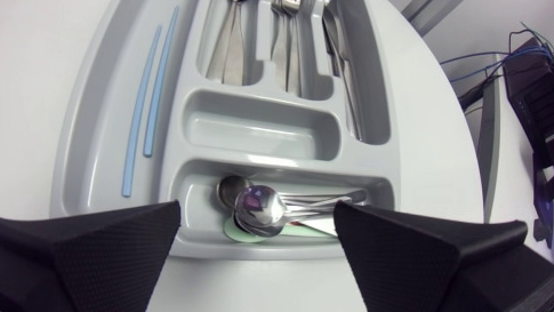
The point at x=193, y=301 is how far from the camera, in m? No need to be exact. 0.17m.
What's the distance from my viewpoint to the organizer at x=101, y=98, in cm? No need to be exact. 18cm.
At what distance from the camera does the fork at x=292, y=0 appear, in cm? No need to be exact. 29cm.
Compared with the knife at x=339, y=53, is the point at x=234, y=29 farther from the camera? No.
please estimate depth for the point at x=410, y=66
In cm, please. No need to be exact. 36cm.
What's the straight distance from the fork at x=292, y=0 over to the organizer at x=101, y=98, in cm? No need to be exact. 26cm.
